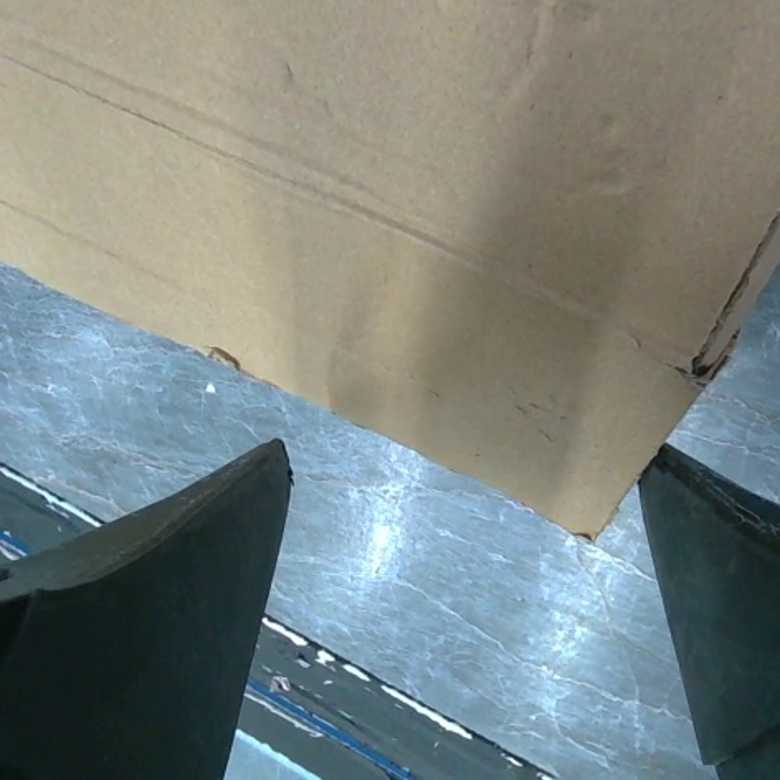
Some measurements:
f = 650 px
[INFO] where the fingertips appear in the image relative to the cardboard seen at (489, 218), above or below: below
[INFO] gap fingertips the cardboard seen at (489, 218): 6.2 cm
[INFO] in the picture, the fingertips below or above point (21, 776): above
